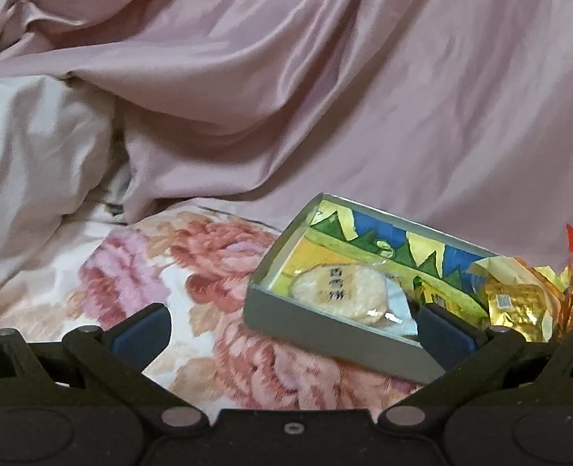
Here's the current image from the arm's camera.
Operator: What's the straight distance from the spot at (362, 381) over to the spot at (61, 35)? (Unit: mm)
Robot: 528 millimetres.
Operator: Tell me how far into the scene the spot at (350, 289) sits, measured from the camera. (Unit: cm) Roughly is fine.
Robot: 29 centimetres.
